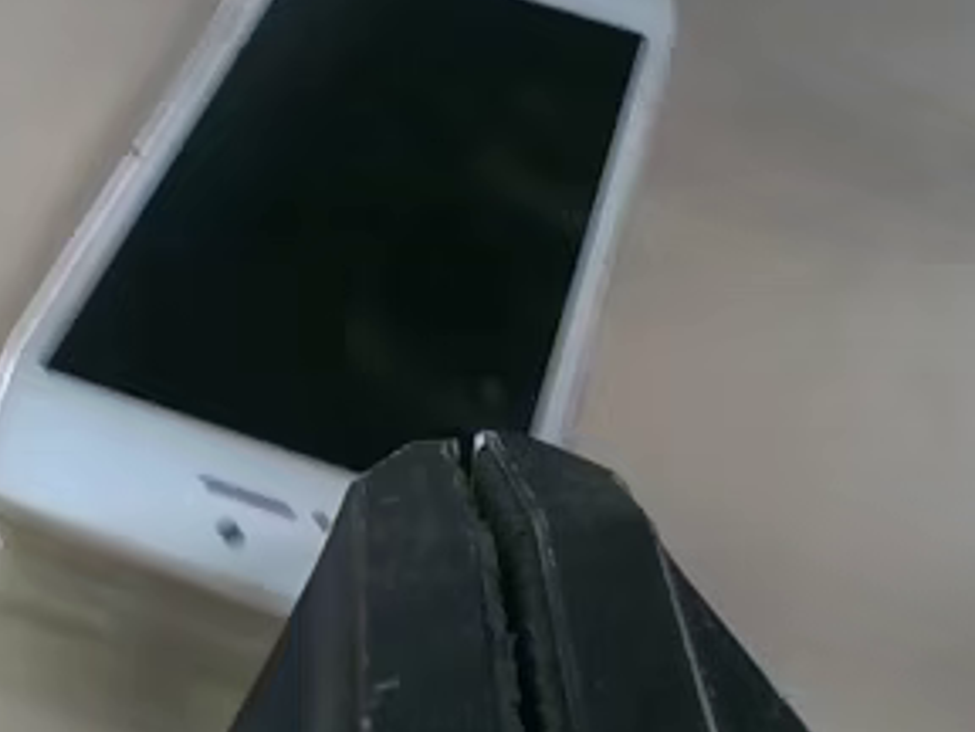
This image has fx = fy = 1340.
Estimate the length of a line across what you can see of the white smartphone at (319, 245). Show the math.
Real size ≈ 5.6 cm
Edge pixels: (117, 178), (586, 335)
Size in the image = √((586 - 117)² + (335 - 178)²) = 495 px
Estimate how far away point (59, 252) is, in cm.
15.1
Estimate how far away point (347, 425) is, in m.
0.13
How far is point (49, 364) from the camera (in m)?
0.13
